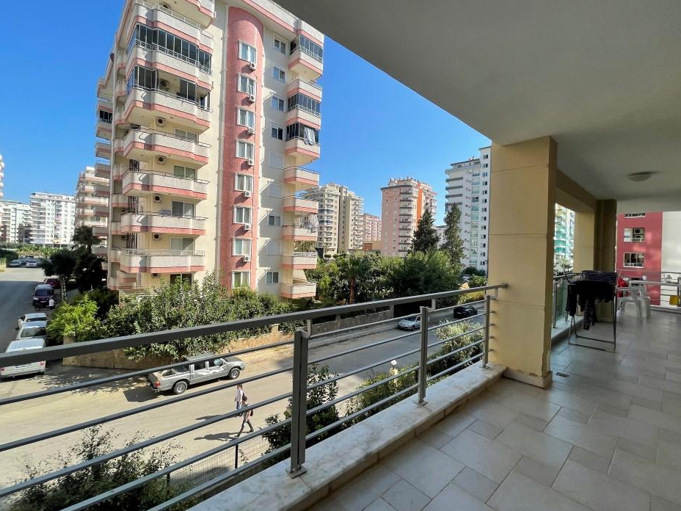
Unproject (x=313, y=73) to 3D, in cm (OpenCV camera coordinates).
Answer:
(-137, -954, 1569)

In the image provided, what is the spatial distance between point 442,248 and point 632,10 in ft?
102

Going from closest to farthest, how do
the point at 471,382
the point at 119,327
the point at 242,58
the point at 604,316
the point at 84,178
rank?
the point at 471,382
the point at 604,316
the point at 119,327
the point at 242,58
the point at 84,178

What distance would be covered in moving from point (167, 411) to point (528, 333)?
7.86 meters

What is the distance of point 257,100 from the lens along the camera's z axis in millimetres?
14152

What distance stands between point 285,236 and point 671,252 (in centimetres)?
1862

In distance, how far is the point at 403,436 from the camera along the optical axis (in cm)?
203

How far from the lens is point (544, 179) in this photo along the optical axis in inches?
115

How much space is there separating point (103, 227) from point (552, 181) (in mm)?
23571

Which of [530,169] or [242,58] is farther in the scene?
[242,58]

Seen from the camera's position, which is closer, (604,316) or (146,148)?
(604,316)

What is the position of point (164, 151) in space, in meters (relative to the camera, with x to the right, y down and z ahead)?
(-6.72, -3.98, 11.68)

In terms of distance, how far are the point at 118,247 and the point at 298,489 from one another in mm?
17776

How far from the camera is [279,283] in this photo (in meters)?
15.3

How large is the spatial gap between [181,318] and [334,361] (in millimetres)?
5421

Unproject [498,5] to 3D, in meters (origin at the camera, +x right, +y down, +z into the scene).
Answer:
(0.74, -1.16, 1.37)

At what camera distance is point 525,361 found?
3055 mm

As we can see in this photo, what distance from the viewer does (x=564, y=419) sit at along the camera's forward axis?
2414 mm

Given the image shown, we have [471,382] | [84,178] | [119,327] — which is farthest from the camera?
[84,178]

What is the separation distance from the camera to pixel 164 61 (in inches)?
449

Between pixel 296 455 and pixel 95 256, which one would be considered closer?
pixel 296 455

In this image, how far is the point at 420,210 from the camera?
58256 mm

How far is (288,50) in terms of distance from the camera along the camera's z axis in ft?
50.1
